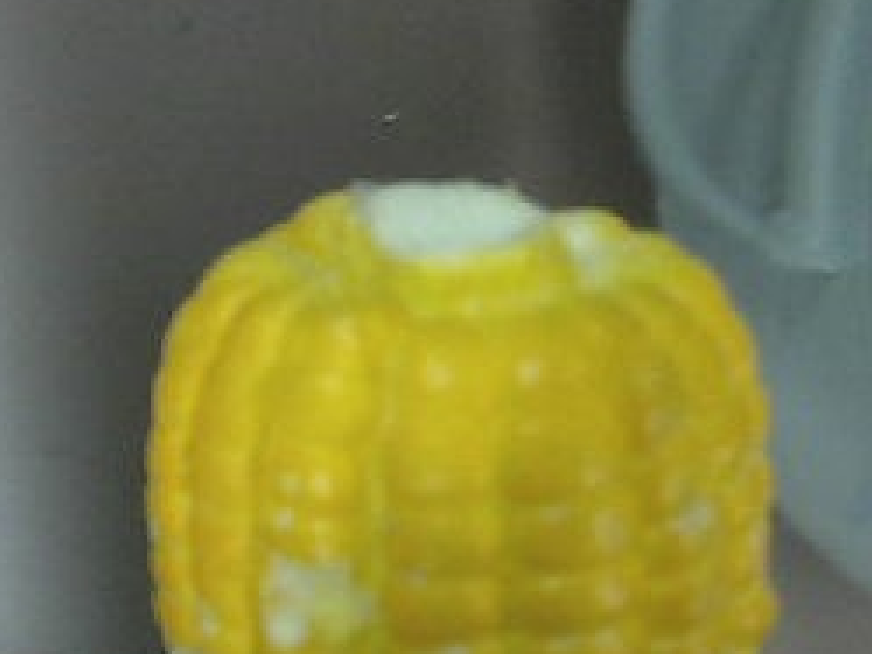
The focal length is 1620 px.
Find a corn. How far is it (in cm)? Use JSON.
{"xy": [460, 456], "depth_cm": 10.8}
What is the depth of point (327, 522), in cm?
10.8
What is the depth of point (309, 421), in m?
0.111
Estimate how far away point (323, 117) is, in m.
0.377
